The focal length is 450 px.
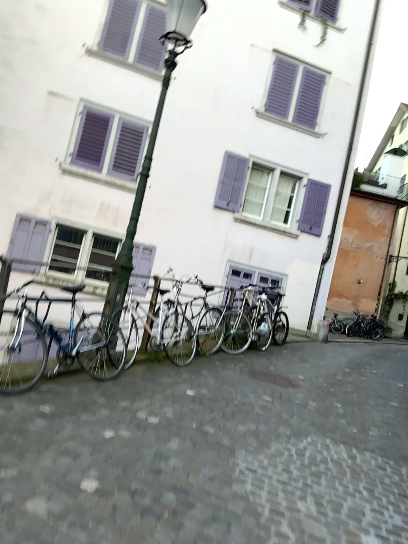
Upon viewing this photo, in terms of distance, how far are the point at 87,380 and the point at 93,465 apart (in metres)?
1.54

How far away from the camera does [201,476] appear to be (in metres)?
2.67

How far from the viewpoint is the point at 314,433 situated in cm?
389

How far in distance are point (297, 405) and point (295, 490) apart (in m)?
1.91

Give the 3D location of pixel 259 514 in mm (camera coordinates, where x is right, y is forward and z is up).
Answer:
(296, 2408, -1315)

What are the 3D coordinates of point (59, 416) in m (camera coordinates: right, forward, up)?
(-0.98, 3.08, -1.02)

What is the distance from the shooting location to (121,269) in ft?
15.9

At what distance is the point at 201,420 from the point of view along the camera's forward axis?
3613 millimetres

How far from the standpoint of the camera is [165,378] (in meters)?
4.61

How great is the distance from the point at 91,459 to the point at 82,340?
1622 millimetres

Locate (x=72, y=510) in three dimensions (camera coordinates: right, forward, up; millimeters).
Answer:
(-600, 2080, -1116)

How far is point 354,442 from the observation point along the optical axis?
3928 millimetres

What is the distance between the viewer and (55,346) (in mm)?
3912

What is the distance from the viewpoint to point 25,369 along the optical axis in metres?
3.70

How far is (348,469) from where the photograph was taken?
3.27 metres
